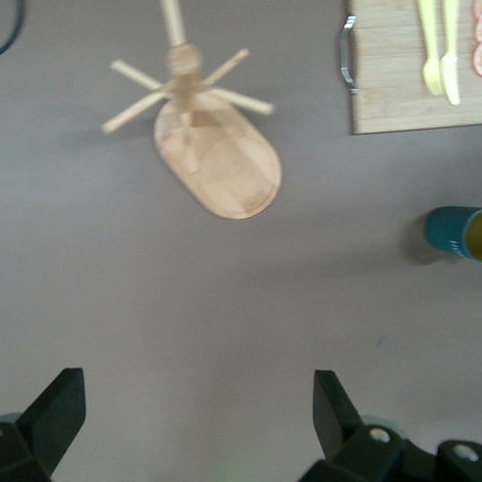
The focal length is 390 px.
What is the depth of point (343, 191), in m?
0.64
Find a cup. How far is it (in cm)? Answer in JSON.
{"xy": [475, 243], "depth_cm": 63.1}
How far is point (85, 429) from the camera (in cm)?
65.2
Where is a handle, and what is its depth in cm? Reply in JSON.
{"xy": [350, 22], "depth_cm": 58.8}
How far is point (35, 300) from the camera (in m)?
0.61
